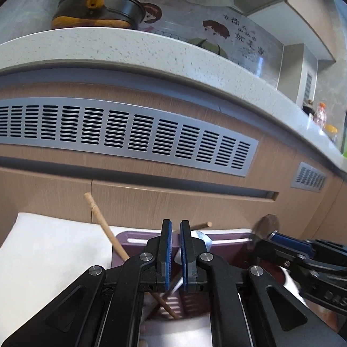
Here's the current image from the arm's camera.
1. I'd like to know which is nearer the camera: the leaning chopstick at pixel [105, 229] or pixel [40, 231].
leaning chopstick at pixel [105, 229]
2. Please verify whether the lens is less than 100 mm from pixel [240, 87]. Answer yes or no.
no
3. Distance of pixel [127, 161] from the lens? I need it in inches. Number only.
10
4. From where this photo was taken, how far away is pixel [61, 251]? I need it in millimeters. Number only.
188
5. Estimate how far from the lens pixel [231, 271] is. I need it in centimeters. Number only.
7
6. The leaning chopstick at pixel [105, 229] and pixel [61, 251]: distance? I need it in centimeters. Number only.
16
